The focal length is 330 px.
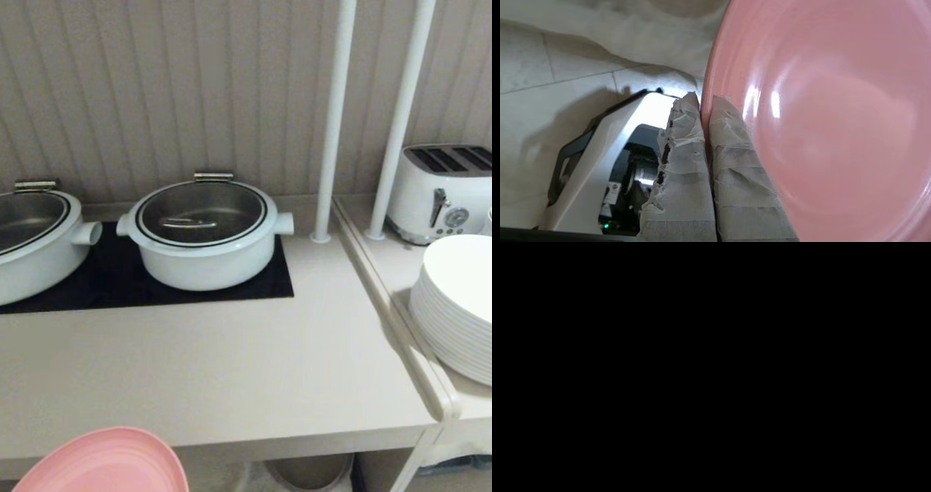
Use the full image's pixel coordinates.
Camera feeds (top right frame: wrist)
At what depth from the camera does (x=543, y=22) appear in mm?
641

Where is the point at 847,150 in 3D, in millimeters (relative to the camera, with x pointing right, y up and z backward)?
(70, -16, -185)

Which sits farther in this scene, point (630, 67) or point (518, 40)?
point (630, 67)

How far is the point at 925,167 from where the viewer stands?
206mm

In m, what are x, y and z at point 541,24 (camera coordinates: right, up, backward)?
(-0.377, 0.210, -0.670)

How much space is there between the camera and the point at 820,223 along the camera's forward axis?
18.4cm

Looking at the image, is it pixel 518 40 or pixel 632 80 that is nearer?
pixel 518 40

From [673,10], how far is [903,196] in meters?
0.523

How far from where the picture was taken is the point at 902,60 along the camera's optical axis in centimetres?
18.9

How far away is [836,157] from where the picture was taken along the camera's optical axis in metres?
0.183

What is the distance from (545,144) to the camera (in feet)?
3.183

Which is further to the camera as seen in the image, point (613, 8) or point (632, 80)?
point (632, 80)

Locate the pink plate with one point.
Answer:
(856,116)

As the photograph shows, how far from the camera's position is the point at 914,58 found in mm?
192

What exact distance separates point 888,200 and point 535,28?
0.955 m

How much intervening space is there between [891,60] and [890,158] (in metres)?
0.055

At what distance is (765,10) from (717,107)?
0.170 feet

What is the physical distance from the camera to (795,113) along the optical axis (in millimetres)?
170
